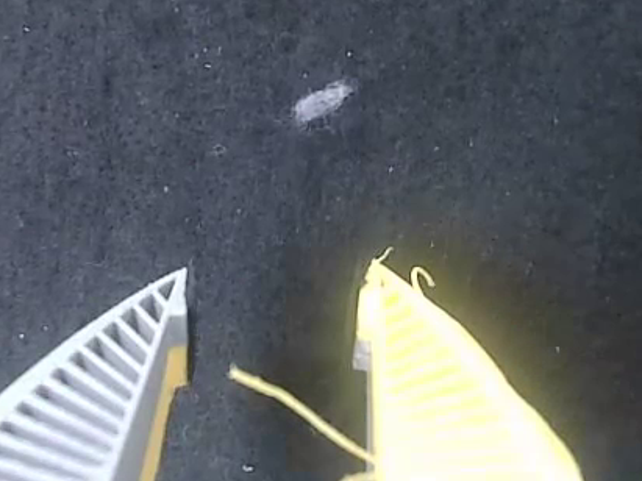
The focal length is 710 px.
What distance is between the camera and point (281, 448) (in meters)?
0.147

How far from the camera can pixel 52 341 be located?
0.509 feet

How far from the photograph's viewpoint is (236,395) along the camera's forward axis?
14.9 centimetres

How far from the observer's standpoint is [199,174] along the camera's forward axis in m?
0.157

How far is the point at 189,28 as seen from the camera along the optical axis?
0.531ft

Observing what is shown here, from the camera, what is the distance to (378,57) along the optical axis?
0.156 metres

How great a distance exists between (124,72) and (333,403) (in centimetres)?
8.8

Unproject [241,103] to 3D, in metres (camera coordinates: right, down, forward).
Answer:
(-0.018, -0.031, 0.158)

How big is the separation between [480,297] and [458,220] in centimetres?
1.6

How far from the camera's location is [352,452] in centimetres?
14.5

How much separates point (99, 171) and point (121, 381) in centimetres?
7.2

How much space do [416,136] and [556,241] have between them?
35 millimetres

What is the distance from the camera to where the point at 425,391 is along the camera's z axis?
0.336 ft

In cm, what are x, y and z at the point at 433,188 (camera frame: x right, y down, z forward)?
(2.3, -1.1, 15.1)
